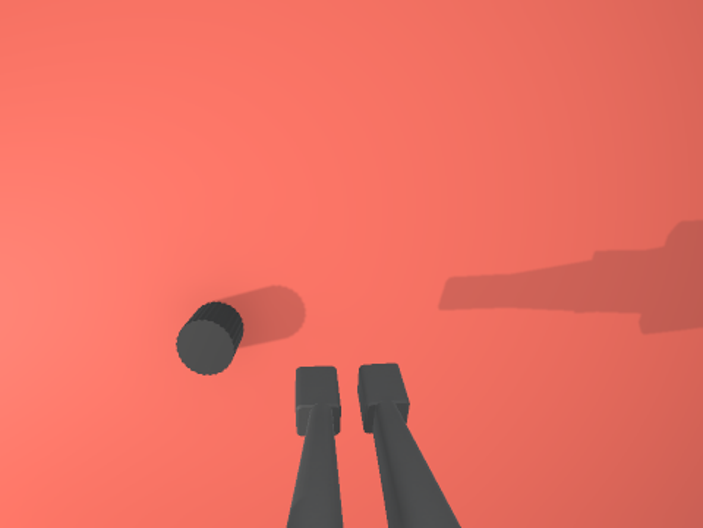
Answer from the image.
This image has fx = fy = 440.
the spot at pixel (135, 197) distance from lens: 5.1 in.
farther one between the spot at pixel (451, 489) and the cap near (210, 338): The spot at pixel (451, 489).
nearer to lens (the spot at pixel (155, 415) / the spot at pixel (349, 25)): The spot at pixel (349, 25).
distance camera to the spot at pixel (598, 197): 5.7 in.
